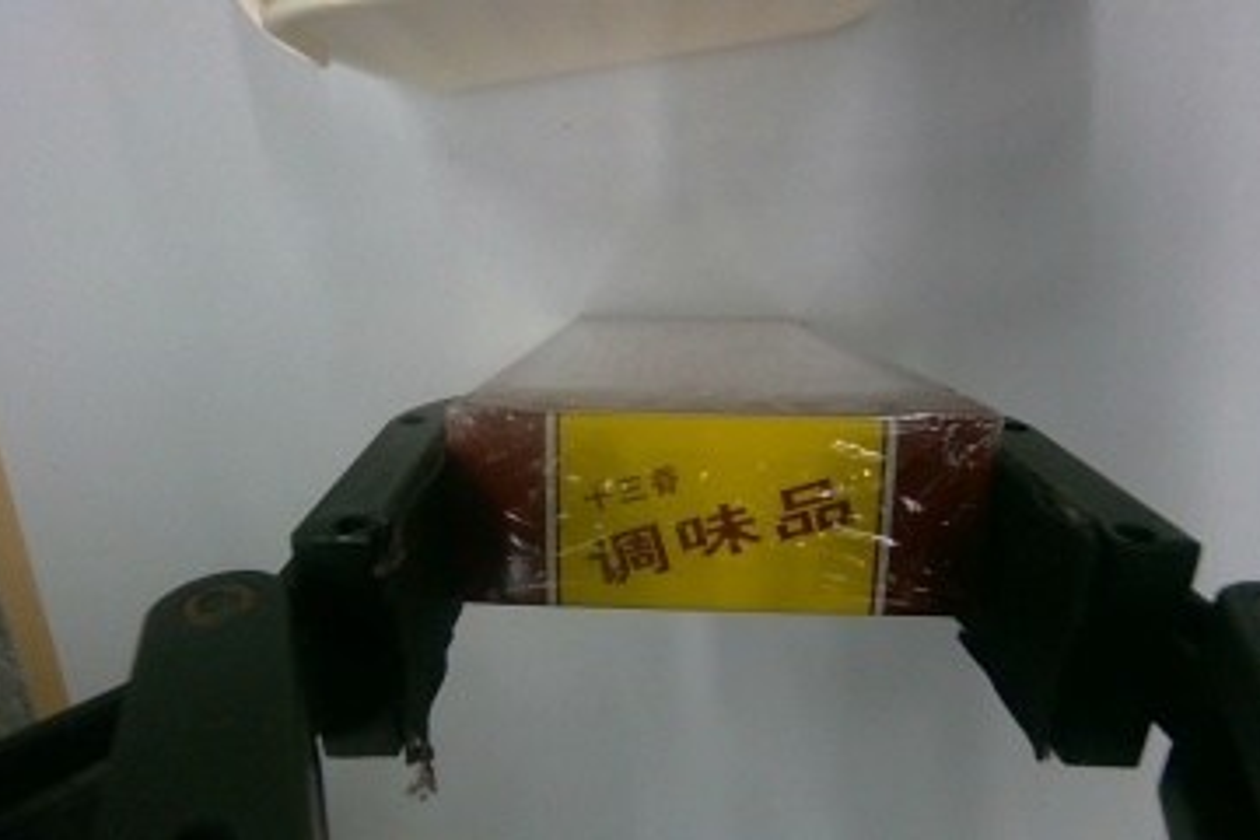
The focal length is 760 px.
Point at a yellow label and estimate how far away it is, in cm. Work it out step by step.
Location: (715, 509)
Endpoints: (556, 510), (878, 515)
Size in pixels = √((878 - 556)² + (515 - 510)²) = 322 px
Real size ≈ 3.0 cm
Distance from the camera = focal length · real size / size in pixels = 760 · 3.0 / 322 = 7.1 cm
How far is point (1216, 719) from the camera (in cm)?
6.0
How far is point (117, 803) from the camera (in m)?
0.046
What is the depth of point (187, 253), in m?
0.200
